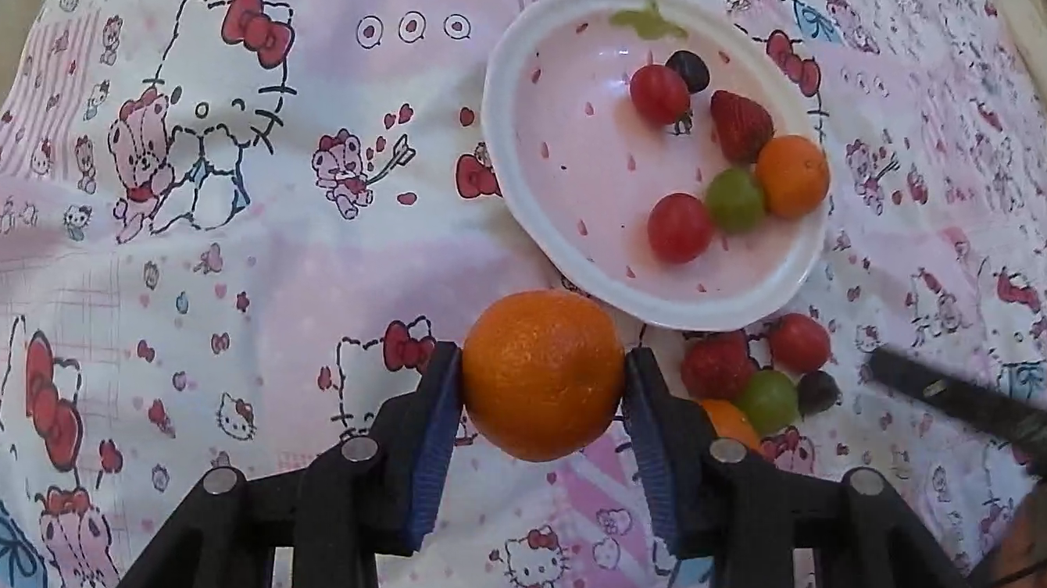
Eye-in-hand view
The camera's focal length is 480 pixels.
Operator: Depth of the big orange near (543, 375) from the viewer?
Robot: 0.102 m.
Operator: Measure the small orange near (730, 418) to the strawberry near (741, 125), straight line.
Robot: 0.155 m.
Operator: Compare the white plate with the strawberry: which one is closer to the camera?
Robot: The white plate.
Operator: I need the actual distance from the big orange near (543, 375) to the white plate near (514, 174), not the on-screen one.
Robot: 0.118 m.
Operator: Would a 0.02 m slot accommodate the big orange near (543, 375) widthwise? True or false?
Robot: False.
